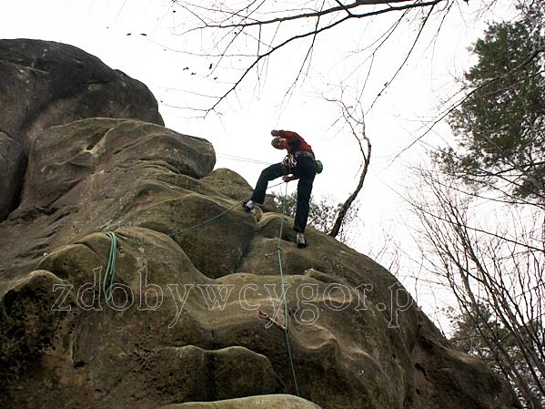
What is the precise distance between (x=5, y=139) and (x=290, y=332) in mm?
7284

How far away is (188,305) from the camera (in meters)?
4.97

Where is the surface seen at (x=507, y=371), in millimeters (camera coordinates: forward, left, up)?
(9100, -3907, -2780)

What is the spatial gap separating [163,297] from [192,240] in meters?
1.92

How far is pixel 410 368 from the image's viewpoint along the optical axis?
6636mm

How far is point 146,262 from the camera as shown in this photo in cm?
508

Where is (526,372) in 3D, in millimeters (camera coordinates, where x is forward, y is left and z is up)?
(12991, -6020, -3982)

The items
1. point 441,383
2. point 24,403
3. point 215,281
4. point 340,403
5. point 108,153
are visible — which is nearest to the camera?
point 24,403

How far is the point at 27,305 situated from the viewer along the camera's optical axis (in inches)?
152

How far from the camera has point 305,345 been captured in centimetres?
506

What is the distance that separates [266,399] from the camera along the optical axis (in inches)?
152

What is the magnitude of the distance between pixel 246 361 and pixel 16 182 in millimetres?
7023

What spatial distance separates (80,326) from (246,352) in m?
1.37

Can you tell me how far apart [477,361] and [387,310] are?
163 cm

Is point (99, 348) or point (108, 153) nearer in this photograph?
point (99, 348)

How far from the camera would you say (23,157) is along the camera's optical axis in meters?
9.99

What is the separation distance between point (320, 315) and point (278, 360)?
1002mm

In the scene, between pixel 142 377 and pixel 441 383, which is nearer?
pixel 142 377

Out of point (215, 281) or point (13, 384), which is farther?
point (215, 281)

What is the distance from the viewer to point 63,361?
3884 mm

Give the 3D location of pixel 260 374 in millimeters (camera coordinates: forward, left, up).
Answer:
(4463, 102, -1432)

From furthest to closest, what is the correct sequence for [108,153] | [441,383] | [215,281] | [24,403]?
[108,153] > [441,383] > [215,281] > [24,403]

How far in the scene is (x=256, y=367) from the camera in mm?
4457
